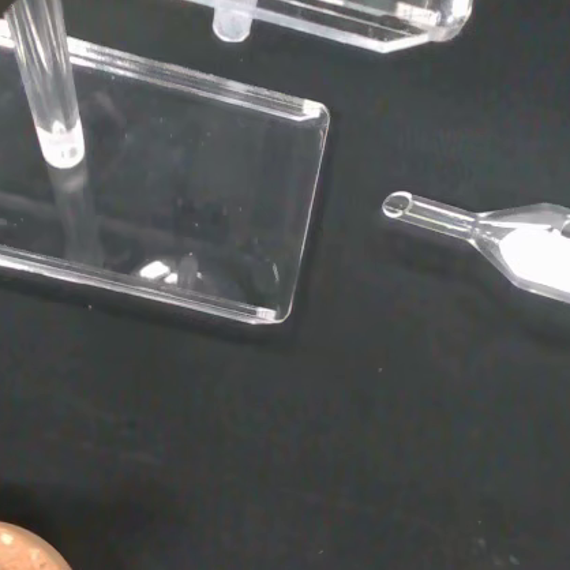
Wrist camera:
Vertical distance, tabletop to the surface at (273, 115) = 0.0 centimeters
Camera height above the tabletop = 30.7 centimeters
